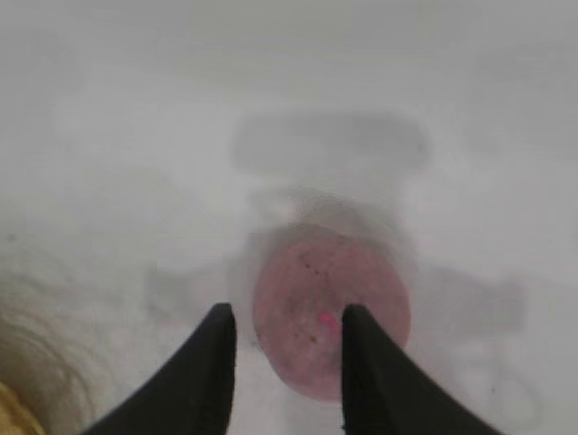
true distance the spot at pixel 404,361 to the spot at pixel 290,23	8 inches
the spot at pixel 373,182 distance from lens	10 inches
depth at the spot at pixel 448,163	9 inches
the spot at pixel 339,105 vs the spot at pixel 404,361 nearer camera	the spot at pixel 404,361
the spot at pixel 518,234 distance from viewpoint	9 inches
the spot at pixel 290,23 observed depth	10 inches
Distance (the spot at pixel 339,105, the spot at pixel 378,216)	2 inches
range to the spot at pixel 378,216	10 inches
